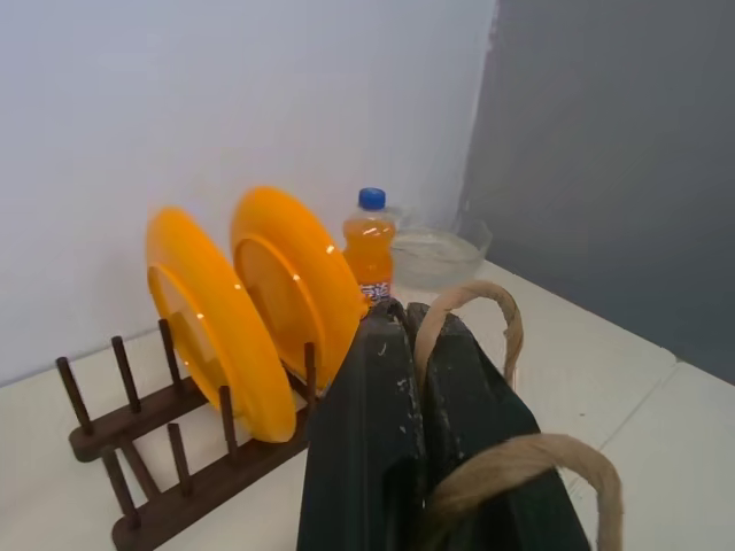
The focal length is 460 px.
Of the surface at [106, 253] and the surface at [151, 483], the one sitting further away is the surface at [106, 253].
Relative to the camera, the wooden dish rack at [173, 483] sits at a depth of 32.9 cm.
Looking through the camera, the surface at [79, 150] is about 37.8 cm away.
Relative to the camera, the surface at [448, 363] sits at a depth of 7.0 cm.
